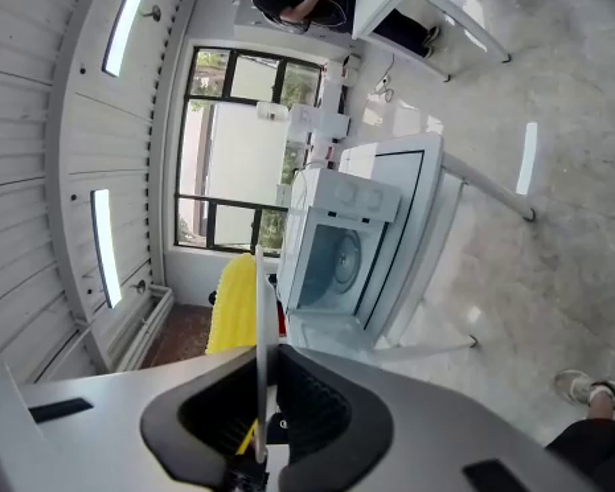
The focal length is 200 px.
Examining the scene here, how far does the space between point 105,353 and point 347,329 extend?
8.603 feet

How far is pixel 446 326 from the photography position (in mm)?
1088

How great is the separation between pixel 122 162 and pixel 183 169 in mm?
1187

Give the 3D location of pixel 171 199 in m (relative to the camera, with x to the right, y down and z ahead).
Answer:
(-2.246, -0.809, 2.821)

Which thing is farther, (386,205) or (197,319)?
(197,319)

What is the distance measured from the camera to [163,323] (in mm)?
2749

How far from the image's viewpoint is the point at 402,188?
55.2 centimetres

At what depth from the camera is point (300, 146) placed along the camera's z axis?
323.7 cm

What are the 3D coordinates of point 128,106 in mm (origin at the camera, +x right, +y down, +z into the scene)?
(-2054, -1724, 1531)

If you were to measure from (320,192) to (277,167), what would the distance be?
306.9 cm

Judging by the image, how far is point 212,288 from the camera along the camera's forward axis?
343.1cm

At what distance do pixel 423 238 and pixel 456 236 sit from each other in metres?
0.854

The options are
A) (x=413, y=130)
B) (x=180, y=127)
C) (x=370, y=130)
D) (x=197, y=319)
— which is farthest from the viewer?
(x=197, y=319)

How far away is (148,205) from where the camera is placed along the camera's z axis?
2547 millimetres

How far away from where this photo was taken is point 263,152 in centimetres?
310.8

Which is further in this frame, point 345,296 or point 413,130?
point 413,130

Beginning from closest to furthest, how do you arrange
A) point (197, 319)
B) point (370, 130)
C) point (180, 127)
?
point (370, 130), point (180, 127), point (197, 319)

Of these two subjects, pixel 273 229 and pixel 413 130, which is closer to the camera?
pixel 413 130

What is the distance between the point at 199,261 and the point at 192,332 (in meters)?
1.257

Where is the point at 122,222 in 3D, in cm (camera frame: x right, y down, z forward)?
(-238.0, -32.3, 193.3)

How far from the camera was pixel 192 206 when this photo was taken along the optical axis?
3.099 metres

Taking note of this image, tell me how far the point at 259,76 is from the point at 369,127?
2.126m

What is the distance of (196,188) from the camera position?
3.014 meters
